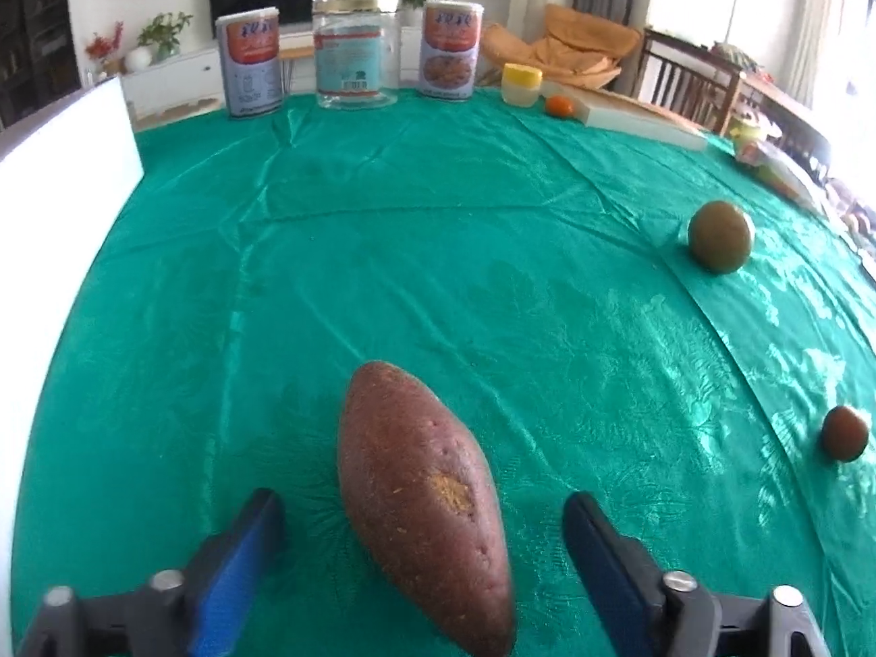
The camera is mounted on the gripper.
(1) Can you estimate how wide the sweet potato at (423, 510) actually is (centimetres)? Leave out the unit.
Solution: 3.5
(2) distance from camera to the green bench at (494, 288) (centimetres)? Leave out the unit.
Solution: 18.9
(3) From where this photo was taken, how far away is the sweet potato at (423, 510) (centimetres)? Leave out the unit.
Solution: 8.9
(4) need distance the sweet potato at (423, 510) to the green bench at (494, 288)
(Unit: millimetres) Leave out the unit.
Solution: 128
